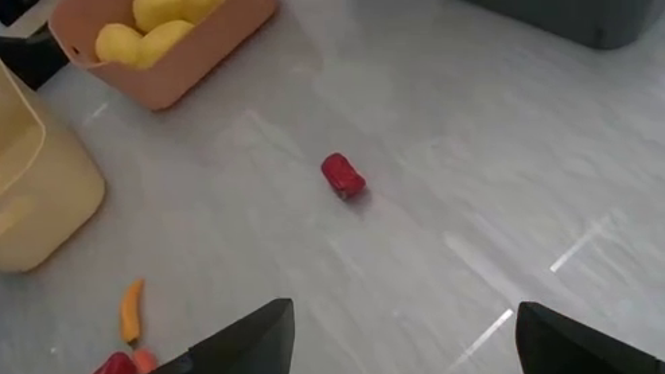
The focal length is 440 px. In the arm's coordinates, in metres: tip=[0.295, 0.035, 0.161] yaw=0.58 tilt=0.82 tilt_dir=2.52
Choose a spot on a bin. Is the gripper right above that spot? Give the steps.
Bin: pixel (20, 189)
Spot straight below the gripper: (489, 373)
Error right in the image: about -0.329 m
Error up in the image: about 0.139 m
Image right, in the arm's axes = (cos(yaw), sin(yaw)) = (cos(0.58), sin(0.58)) = (0.836, 0.548)
Image up, in the arm's axes = (-sin(yaw), cos(yaw)) = (-0.548, 0.836)
Move = error right * image right + error up * image up = -0.329 * (0.836, 0.548) + 0.139 * (-0.548, 0.836) = (-0.351, -0.064) m
Target = tip + move = (0.295, 0.035) + (-0.351, -0.064) = (-0.056, -0.029) m
Length of the move = sqrt((-0.351)^2 + (-0.064)^2) = 0.357 m
Lined up (within 0.02 m)? 0.357 >= 0.02, so no
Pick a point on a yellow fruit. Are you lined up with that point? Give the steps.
Yellow fruit: pixel (172, 30)
Spot straight below the gripper: (489, 373)
Error right in the image: about -0.247 m
Error up in the image: about 0.309 m
Image right, in the arm's axes = (cos(yaw), sin(yaw)) = (cos(0.58), sin(0.58)) = (0.836, 0.548)
Image up, in the arm's axes = (-sin(yaw), cos(yaw)) = (-0.548, 0.836)
Move = error right * image right + error up * image up = -0.247 * (0.836, 0.548) + 0.309 * (-0.548, 0.836) = (-0.376, 0.123) m
Target = tip + move = (0.295, 0.035) + (-0.376, 0.123) = (-0.081, 0.158) m
Length of the move = sqrt((-0.376)^2 + 0.123^2) = 0.396 m
Lined up (within 0.02 m)? 0.396 >= 0.02, so no
